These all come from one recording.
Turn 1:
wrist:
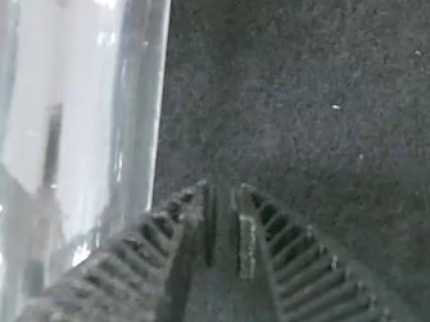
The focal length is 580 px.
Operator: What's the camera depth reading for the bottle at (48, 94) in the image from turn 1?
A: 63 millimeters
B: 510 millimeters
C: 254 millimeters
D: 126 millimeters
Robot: D
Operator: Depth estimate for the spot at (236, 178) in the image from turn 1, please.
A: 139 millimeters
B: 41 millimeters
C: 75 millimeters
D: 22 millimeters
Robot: A
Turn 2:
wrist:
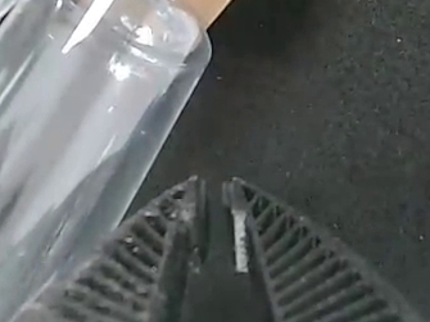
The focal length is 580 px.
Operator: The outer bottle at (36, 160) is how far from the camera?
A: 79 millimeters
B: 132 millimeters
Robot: B
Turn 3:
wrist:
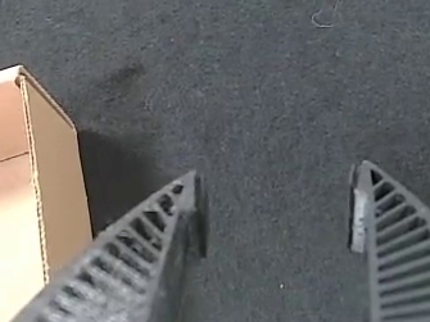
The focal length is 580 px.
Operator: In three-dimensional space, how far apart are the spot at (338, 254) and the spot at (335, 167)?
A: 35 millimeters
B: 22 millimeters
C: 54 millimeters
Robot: A
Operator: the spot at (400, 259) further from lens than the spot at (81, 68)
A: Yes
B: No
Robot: B
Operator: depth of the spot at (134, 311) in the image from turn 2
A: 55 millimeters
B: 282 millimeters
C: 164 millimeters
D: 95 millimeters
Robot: D
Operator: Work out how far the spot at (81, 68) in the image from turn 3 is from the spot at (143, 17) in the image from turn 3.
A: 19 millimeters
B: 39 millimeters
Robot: B
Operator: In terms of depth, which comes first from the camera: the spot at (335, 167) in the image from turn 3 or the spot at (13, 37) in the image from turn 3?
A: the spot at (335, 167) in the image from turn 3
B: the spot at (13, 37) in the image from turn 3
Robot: A
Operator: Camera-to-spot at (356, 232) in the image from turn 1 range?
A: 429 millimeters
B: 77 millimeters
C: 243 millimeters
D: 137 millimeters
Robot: D
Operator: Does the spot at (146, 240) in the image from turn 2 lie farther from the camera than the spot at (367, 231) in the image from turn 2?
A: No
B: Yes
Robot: A
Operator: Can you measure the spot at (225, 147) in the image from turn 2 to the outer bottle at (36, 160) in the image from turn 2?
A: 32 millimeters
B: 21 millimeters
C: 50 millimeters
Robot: C
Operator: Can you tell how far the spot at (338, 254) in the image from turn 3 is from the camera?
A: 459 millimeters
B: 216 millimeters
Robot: B
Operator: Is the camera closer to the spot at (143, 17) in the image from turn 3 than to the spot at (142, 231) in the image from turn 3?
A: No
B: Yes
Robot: A
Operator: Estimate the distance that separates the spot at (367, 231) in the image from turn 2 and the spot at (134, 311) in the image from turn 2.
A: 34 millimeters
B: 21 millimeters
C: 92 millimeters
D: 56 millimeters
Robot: C
